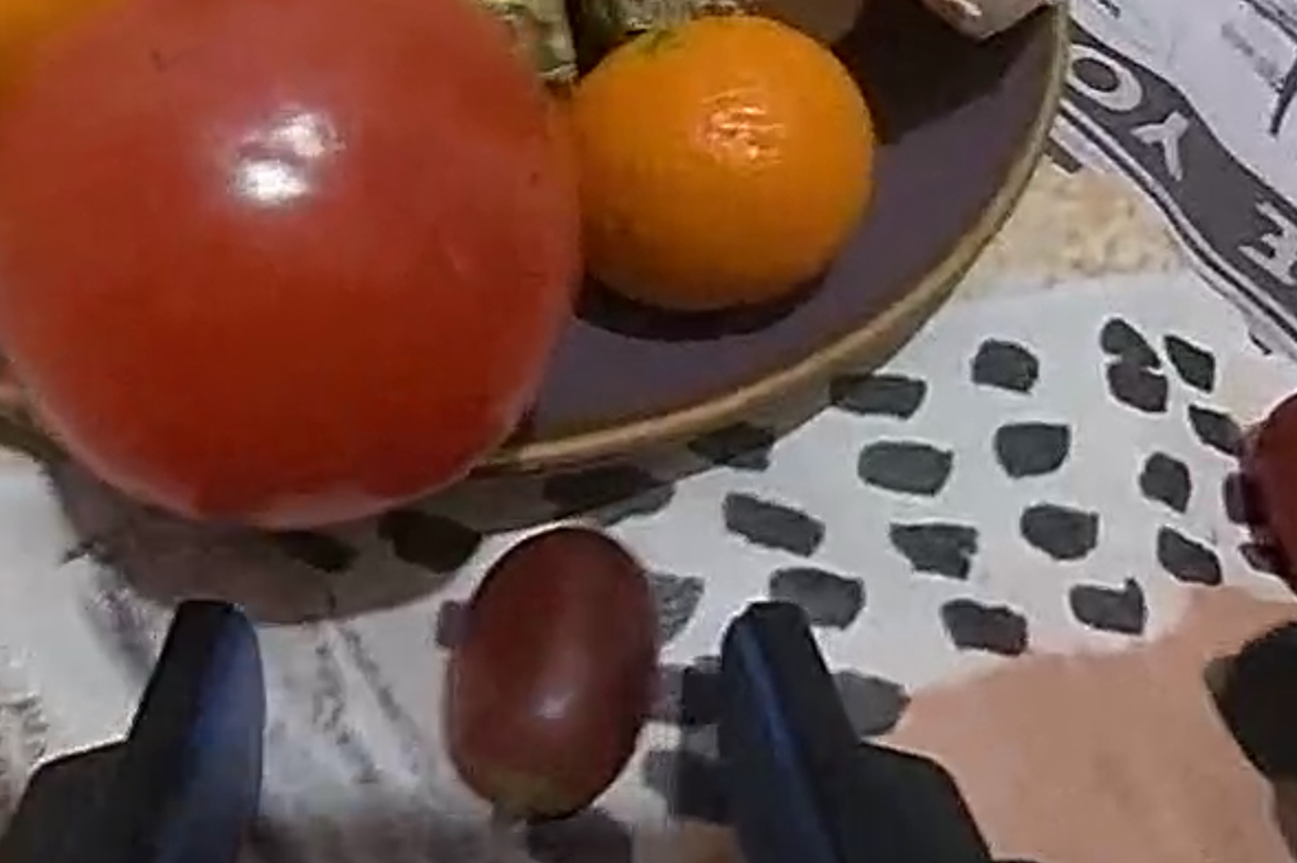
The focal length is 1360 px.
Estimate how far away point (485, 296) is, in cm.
9.9
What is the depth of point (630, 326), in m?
0.144
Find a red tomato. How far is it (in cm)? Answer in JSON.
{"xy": [276, 203], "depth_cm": 9.2}
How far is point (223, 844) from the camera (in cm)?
9.9
